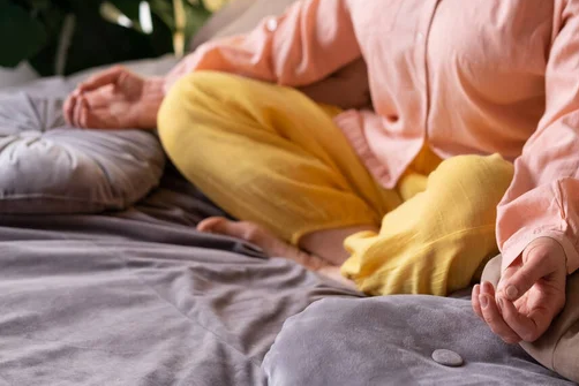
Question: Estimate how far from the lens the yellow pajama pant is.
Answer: approximately 2.34m

